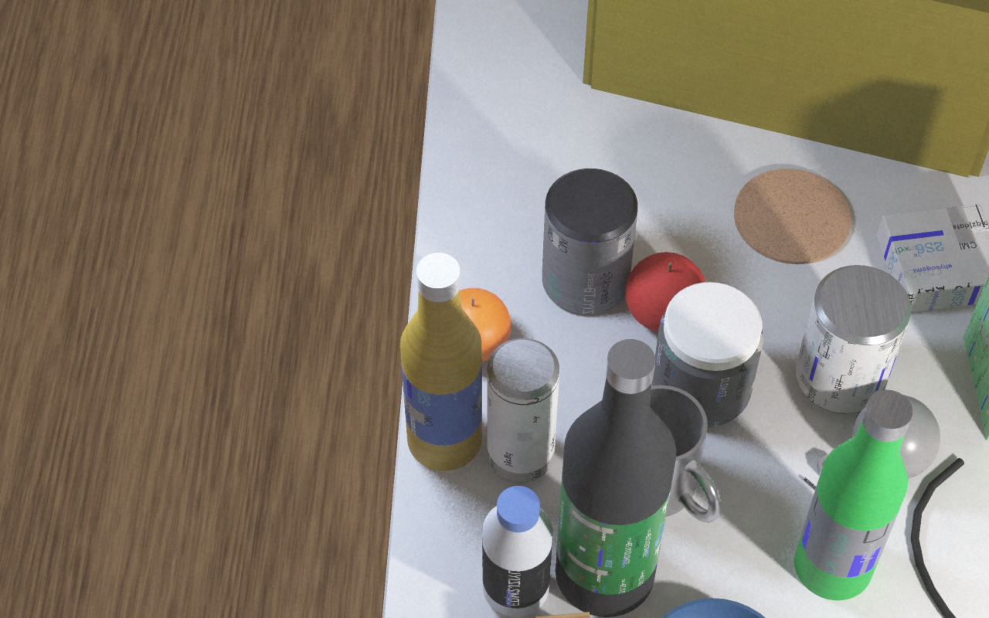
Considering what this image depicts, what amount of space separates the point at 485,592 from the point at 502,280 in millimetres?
293

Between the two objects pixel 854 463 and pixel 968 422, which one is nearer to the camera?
pixel 854 463

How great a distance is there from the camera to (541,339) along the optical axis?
148.8cm

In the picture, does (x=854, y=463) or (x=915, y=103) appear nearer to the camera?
(x=854, y=463)

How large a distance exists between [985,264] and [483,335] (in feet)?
1.397

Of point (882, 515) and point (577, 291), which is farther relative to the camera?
point (577, 291)

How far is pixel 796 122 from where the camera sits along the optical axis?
159.5cm

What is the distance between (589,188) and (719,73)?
213mm

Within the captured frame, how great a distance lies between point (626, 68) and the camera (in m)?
1.605

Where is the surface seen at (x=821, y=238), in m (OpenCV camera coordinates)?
(0.280, -0.061, 1.543)

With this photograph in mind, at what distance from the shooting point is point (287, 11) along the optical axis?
273.7 cm

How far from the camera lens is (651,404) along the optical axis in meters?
1.376

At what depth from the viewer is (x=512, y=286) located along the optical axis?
1.518m

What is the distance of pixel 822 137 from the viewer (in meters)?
1.601

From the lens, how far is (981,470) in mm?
1421

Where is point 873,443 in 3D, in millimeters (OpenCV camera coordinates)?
(252, 90, 1196)

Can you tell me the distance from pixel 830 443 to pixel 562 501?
283 mm
